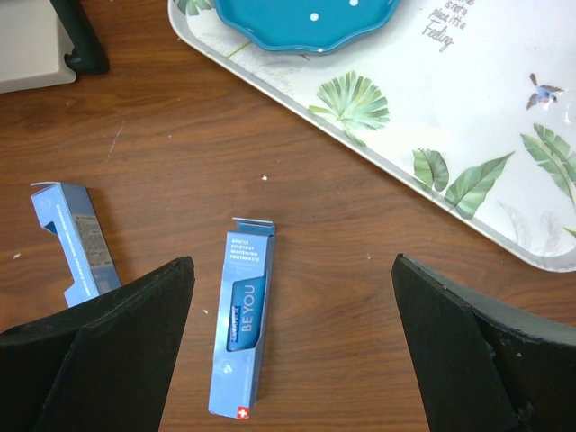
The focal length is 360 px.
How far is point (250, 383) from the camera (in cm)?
30.0
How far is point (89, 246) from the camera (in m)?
0.33
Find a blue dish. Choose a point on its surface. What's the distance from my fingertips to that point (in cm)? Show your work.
Where the fingertips would meet: pixel (291, 264), depth ≈ 14.9 cm
Blue dish: pixel (310, 26), depth ≈ 31.4 cm
Ahead = object depth - fingertip depth = 31.4 - 14.9 = 16.5 cm
Right of the fingertips ≈ 1.6 cm
Down from the fingertips ≈ -19.2 cm
Straight-line distance = √(ahead² + right² + down²) = √(16.5² + 1.6² + (-19.2)²) = 25.4 cm
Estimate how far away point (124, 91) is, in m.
0.35
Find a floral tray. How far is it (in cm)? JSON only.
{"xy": [453, 98], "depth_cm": 30.9}
